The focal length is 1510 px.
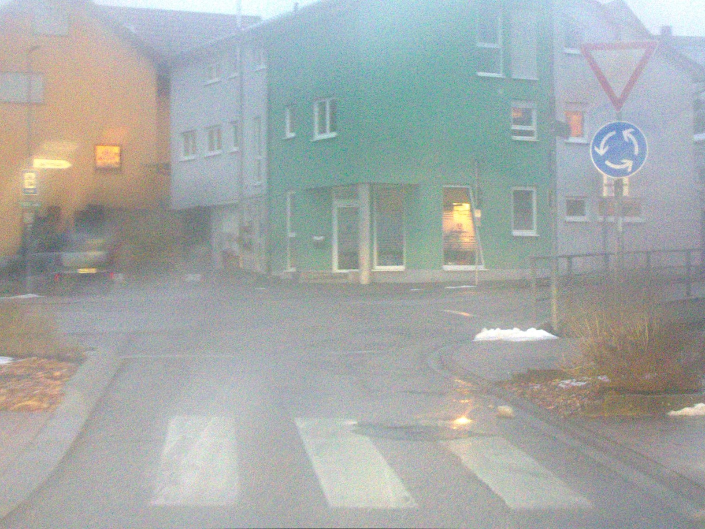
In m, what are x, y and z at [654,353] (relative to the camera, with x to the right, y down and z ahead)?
(2.66, 0.77, 13.33)

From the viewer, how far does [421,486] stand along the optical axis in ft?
30.3

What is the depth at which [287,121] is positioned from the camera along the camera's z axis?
47.7 meters

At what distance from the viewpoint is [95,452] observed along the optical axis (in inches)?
411

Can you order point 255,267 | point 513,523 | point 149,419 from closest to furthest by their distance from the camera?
point 513,523, point 149,419, point 255,267

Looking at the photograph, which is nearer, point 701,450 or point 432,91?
point 701,450

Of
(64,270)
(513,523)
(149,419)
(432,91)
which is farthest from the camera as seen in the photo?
(432,91)

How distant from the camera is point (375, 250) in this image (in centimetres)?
4314

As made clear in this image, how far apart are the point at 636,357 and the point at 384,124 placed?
30.2 metres

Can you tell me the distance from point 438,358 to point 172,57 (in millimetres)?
42988

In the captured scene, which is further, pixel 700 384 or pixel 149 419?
pixel 700 384

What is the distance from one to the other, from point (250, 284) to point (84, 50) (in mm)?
17483

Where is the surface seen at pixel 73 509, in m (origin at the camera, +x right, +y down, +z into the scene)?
(-1.50, 1.31, 8.11)

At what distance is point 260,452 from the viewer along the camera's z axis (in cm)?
1063

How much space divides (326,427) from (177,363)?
5.06 metres

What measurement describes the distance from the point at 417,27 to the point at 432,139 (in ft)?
10.5

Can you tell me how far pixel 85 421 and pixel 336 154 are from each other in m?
33.1

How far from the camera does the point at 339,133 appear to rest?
44.8m

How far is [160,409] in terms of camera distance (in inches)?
507

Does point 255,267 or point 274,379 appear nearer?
point 274,379

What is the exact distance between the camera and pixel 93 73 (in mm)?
59189

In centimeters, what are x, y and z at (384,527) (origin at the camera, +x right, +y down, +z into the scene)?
(17, 139, 806)

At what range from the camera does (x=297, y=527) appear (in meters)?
7.86
